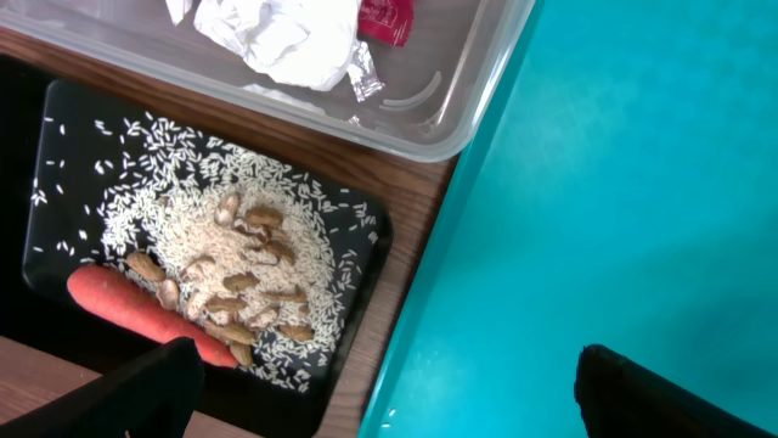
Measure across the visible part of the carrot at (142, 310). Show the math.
Real size ~ 12.9 cm
Edges: (70, 275), (233, 356)
Apparent size = sqrt((233 - 70)**2 + (356 - 275)**2) = 182 px
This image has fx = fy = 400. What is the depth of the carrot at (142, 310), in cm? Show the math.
Distance = focal length * real size / apparent size = 400 * 12.9 / 182 = 28.4 cm
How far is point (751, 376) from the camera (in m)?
0.269
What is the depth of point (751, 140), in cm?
23.7
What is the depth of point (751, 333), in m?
0.263
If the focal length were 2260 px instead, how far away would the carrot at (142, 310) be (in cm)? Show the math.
Distance = focal length * real size / apparent size = 2260 * 12.9 / 182 = 160.2 cm
